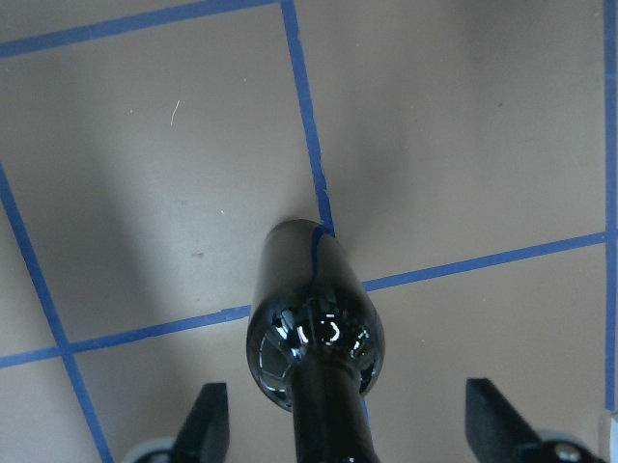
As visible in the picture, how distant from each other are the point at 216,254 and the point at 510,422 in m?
0.285

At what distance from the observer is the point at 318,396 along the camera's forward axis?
17.4 centimetres

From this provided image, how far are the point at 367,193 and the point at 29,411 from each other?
0.355 m

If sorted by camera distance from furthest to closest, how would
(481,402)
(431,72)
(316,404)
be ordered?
(431,72) → (316,404) → (481,402)

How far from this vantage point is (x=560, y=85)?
1.162ft

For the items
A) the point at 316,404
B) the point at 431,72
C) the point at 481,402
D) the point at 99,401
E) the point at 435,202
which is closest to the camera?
the point at 481,402

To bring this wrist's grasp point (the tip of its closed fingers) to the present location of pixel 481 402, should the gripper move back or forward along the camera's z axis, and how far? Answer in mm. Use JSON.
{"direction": "back", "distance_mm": 24}

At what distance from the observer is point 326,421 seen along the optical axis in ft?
0.526

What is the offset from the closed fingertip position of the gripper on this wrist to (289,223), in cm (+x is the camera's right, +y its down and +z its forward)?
(-3.1, -6.4, 19.9)

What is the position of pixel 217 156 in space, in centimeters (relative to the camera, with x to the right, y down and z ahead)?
(-7.6, -5.6, 34.8)

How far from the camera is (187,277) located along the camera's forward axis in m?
0.373

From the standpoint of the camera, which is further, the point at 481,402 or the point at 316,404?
the point at 316,404

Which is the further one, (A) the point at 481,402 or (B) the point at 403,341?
(B) the point at 403,341

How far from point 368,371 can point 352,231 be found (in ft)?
0.559

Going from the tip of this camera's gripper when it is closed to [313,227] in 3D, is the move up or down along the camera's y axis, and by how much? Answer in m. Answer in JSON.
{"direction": "up", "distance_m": 0.061}

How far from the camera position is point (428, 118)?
35.3cm

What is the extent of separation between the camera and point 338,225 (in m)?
0.371

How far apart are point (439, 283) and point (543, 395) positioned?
6.52 inches

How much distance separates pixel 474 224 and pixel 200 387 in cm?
28.1

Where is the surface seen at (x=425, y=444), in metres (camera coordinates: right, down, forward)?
(0.108, 0.212, 0.436)

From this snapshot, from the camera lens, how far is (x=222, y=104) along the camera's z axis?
1.109 feet

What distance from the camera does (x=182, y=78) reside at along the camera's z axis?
331mm

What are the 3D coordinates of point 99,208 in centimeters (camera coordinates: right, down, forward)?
(-16.9, -1.5, 35.2)

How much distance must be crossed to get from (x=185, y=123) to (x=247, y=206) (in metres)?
0.079

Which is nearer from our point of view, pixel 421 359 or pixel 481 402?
pixel 481 402

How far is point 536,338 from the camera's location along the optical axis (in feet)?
1.359

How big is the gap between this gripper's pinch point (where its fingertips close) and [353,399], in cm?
1.8
